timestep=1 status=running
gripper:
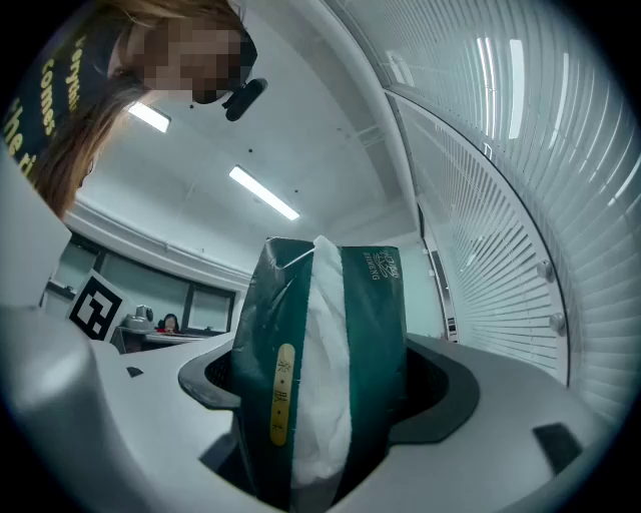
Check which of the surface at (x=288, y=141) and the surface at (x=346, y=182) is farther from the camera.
The surface at (x=346, y=182)

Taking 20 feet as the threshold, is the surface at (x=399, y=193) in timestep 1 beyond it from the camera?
No

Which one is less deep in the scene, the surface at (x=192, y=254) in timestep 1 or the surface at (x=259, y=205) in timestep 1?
The surface at (x=192, y=254) in timestep 1

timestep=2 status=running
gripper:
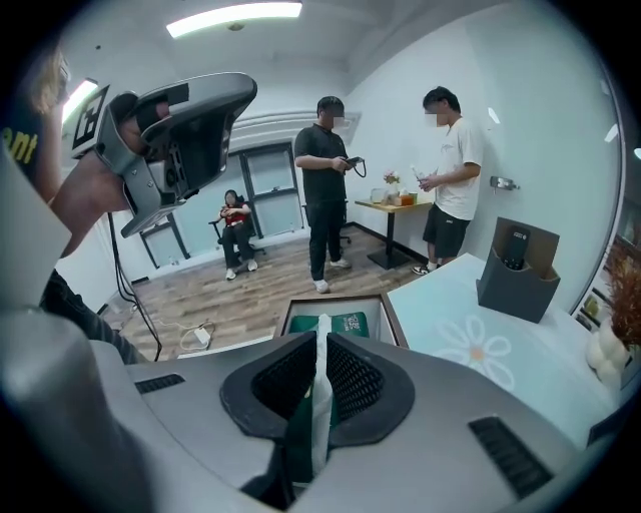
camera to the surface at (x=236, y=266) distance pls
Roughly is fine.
7 feet

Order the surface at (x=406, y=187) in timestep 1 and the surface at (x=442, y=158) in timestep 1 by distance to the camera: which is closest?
The surface at (x=442, y=158) in timestep 1

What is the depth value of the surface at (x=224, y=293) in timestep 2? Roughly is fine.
5 feet

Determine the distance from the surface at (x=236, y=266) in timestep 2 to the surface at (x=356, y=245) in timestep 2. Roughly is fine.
6 feet

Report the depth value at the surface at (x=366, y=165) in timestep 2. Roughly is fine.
7 feet

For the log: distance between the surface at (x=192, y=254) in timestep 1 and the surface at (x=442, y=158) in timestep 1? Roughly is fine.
10 feet

